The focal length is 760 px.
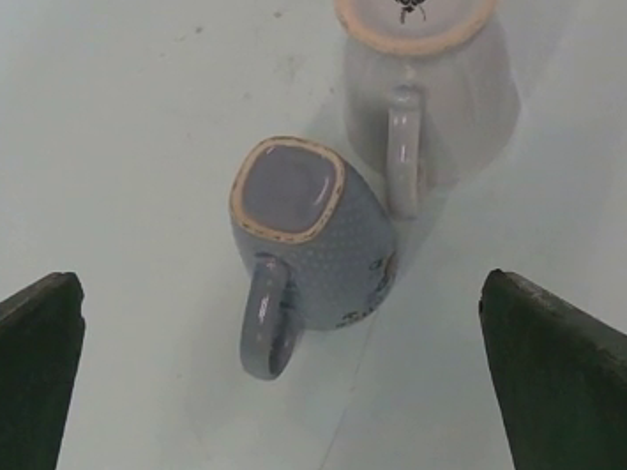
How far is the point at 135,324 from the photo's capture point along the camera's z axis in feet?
1.232

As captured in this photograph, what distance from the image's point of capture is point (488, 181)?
368 millimetres

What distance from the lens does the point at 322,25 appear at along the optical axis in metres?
0.419

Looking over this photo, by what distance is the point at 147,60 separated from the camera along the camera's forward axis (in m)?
0.434

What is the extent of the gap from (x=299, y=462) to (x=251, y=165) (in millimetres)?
135

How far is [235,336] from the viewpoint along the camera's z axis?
36.3 centimetres

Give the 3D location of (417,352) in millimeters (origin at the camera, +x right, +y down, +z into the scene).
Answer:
(46, 52, 344)

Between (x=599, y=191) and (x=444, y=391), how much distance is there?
11.8 centimetres

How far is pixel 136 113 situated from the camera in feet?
1.382

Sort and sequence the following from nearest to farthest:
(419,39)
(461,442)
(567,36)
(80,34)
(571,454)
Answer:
(571,454)
(419,39)
(461,442)
(567,36)
(80,34)

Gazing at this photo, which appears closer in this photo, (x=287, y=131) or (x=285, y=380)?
(x=285, y=380)

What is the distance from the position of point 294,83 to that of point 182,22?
0.085 metres

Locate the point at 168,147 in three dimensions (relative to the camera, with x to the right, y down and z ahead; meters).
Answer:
(-0.079, -0.048, 0.410)

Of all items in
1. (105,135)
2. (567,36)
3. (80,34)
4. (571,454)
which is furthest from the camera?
(80,34)

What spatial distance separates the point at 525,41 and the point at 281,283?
19.6 cm

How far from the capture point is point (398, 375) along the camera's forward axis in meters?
0.342

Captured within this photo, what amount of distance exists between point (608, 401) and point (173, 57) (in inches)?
14.83

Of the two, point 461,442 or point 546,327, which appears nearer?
point 546,327

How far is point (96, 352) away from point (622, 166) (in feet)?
0.876

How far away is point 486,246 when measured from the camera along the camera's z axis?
0.356 m

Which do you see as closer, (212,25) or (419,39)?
(419,39)

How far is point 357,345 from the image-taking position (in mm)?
351

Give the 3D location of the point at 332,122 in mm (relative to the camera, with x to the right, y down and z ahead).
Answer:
(10, -59, 396)
